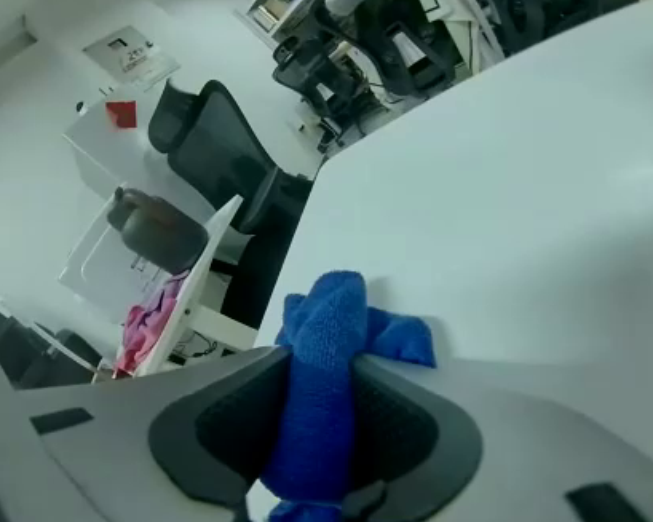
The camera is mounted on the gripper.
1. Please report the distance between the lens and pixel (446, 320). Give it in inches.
3.8 inches
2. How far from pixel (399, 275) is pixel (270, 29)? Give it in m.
3.425 meters
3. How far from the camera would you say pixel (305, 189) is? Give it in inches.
32.1 inches
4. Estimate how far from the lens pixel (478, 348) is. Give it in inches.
3.2 inches
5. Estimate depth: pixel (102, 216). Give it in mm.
444 millimeters
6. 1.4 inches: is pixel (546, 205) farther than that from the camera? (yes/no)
yes
